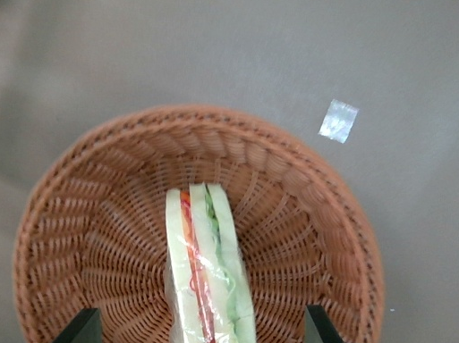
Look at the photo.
- Nudging the basket seen at [99, 233] so it sits nearer the image's vertical centre line means moving it which way, left or right?
A: right
B: left
- A
- Taking min over x of the image's centre point and the basket seen at [99, 233], which would be picked, the object or the centre?
A: the object
B: the centre
- A
